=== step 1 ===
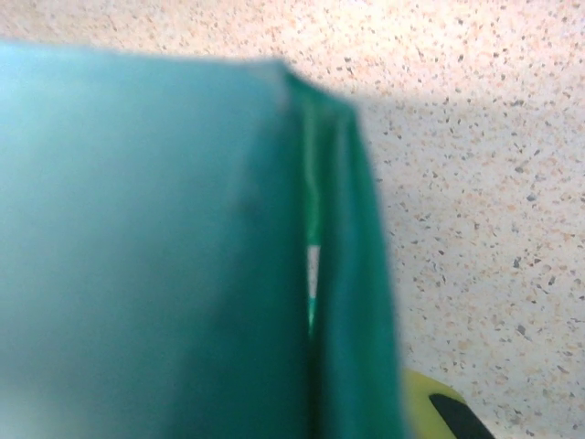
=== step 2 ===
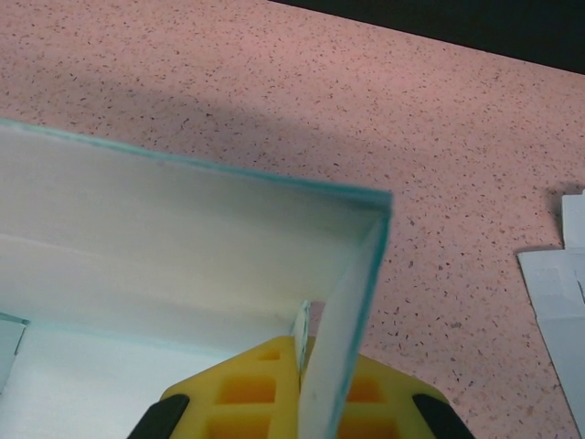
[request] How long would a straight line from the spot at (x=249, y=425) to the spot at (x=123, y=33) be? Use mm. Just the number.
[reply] 369
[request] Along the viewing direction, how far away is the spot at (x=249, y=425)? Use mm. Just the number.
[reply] 61
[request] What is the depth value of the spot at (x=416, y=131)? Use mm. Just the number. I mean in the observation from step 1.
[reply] 213
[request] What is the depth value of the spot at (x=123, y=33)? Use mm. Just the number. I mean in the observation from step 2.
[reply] 326
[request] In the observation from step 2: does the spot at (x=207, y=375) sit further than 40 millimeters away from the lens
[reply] yes
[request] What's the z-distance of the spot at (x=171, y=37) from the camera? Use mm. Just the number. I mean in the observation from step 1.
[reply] 292
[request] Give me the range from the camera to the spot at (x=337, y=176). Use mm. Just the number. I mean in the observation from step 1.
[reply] 214
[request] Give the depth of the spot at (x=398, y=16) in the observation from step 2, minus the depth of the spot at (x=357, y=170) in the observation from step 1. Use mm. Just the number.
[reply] 136
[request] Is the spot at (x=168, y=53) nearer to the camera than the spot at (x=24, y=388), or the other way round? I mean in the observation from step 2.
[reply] spot at (x=24, y=388)
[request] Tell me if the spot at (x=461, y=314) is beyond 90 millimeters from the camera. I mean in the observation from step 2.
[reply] yes
